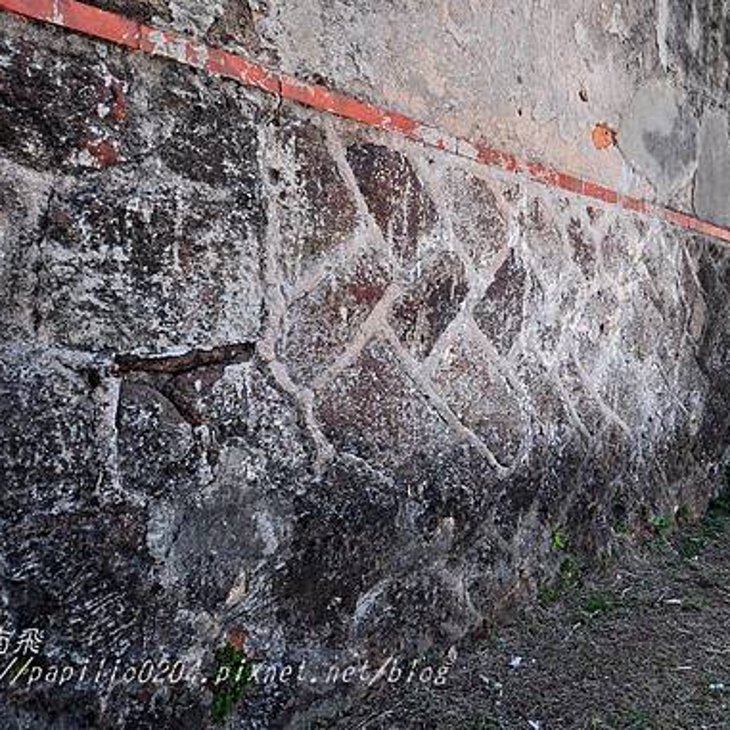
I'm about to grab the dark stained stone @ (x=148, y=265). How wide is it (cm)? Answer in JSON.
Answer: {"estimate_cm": 55}
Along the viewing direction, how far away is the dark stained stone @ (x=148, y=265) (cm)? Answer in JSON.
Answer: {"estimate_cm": 187}
